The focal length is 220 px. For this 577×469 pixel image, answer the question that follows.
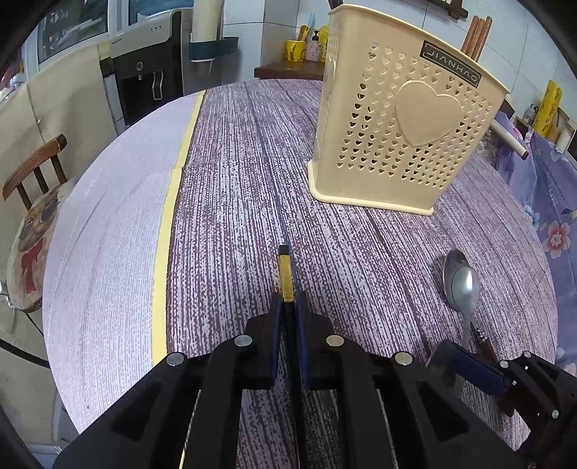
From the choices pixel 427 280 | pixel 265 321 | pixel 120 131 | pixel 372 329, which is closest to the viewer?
pixel 265 321

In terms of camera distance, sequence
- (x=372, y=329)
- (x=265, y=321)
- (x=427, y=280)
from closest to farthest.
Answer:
(x=265, y=321) < (x=372, y=329) < (x=427, y=280)

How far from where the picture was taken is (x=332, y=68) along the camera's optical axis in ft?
0.345

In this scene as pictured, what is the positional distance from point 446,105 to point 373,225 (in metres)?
0.114

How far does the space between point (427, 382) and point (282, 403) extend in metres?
0.077

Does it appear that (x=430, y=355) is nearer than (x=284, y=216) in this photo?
Yes

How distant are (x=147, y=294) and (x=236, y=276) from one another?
6.2cm

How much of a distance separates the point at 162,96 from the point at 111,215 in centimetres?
61.9

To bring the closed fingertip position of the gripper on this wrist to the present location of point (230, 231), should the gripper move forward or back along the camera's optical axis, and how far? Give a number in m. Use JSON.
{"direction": "forward", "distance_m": 0.024}

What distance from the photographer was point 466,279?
12.6cm

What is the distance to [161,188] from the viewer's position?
0.175 meters

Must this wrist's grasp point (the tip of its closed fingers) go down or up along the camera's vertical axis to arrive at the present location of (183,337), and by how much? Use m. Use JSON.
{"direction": "down", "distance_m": 0.020}

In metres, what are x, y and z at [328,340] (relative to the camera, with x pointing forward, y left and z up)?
(0.077, -0.015, -0.037)

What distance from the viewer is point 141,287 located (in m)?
0.121

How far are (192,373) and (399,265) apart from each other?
0.491 ft

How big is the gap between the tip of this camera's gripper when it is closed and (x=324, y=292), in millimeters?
23

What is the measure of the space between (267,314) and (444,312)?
13.2cm

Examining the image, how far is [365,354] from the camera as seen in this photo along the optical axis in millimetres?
68

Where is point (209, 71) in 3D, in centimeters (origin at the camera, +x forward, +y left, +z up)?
(50.7, 24.9, 53.6)

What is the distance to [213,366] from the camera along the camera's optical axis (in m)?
0.063

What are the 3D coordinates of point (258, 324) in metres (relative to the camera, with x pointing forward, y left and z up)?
(0.091, 0.013, -0.036)

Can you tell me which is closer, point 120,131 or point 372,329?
point 372,329

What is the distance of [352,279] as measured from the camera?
142 mm

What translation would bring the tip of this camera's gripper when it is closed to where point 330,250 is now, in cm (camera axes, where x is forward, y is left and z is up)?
(2.3, -2.9, 2.9)

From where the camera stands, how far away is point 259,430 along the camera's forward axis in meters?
0.083

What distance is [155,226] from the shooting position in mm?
151

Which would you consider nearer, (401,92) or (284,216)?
(401,92)
